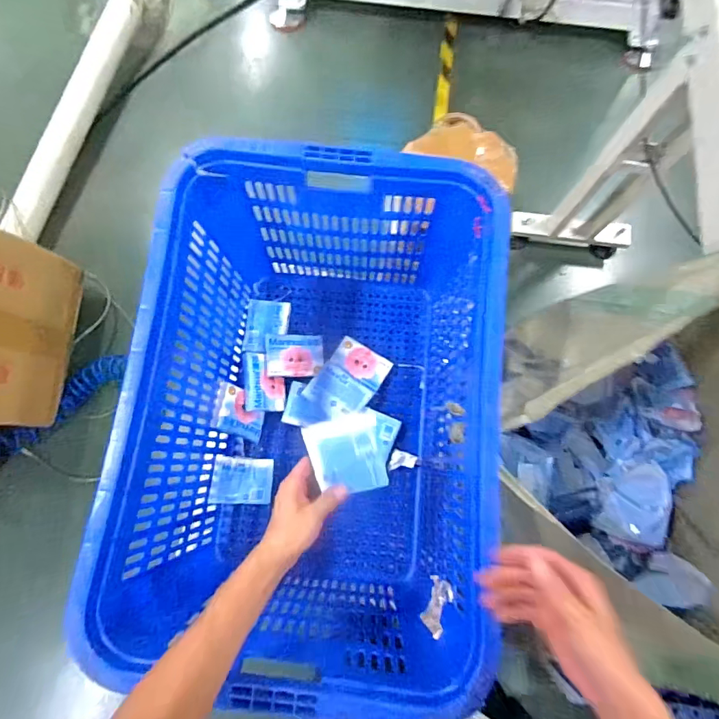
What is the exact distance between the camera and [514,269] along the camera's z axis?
6.008ft

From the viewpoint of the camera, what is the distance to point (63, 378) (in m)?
1.48

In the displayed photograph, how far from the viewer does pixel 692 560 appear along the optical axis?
70.8 cm

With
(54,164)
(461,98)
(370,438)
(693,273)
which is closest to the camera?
(370,438)

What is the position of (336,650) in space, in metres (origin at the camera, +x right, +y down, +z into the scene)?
(-0.031, 0.396, 0.591)

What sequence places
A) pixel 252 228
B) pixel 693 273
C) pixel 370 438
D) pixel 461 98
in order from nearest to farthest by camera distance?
pixel 370 438 < pixel 693 273 < pixel 252 228 < pixel 461 98

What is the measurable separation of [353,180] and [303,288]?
1.263 feet

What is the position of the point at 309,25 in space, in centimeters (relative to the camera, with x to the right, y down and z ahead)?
(-26.7, -177.3, 229.8)

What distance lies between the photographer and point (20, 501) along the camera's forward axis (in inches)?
62.84

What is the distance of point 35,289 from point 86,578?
49.49 inches

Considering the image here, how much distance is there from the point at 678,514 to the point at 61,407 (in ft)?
5.74

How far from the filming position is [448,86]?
2.19 meters

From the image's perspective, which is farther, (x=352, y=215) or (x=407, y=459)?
(x=407, y=459)

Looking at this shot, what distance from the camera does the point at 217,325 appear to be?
2.716 feet

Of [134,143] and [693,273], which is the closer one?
[693,273]

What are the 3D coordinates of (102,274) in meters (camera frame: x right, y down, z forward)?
(-1.039, -0.343, 1.753)

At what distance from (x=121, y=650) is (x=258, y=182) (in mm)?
711

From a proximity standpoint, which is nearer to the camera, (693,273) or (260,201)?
(693,273)

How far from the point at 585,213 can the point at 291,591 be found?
162.4 centimetres

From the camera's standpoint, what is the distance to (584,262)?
179.3 cm

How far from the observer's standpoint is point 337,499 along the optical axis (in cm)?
56.7

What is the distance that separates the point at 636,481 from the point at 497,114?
1.97 metres

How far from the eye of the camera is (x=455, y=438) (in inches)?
24.75
